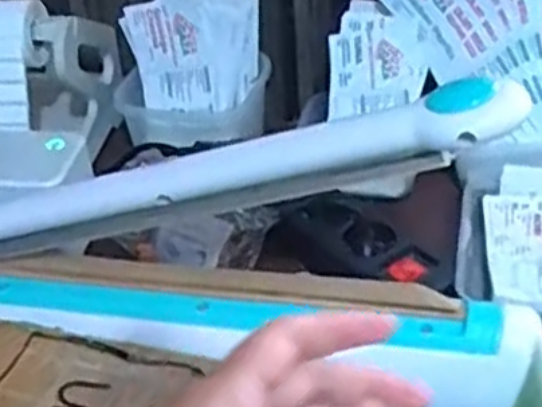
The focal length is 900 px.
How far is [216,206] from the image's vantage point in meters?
0.499

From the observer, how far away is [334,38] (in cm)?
78.3

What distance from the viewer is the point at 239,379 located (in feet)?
0.998

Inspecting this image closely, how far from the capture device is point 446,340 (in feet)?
1.655

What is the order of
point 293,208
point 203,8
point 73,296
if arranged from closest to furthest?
point 73,296 → point 293,208 → point 203,8

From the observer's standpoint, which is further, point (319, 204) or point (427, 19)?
point (427, 19)

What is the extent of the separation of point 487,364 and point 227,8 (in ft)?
1.220

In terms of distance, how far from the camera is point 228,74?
0.745 meters

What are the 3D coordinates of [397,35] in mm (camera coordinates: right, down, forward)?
(109, -144, 774)

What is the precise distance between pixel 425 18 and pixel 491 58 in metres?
0.066

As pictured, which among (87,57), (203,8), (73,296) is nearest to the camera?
(73,296)

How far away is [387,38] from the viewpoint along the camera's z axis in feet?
2.542

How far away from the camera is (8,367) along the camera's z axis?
494 millimetres

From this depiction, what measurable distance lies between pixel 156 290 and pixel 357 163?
163mm

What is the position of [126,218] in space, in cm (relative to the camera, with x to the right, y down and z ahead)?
(-8.4, 0.9, 51.9)

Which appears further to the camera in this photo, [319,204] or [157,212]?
[319,204]

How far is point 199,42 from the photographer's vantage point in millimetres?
738

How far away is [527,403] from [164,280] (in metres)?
0.222

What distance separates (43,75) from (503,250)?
0.458m

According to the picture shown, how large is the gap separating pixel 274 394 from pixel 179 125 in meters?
0.471

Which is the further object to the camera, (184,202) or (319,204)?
(319,204)

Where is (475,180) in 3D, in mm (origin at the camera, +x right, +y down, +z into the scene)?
(158, -18, 702)

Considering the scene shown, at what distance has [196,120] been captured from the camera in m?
0.763
